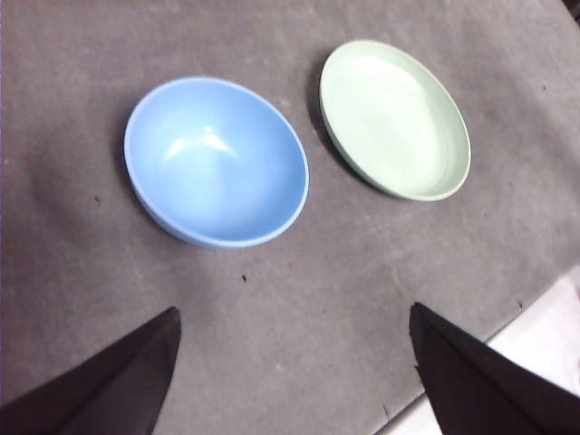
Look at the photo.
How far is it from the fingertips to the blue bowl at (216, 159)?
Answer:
around 24.9 cm
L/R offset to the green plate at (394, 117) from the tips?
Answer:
11.4 cm to the right
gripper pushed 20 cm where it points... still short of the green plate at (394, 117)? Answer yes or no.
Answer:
yes
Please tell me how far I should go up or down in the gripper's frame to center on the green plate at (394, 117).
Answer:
1.2 cm up
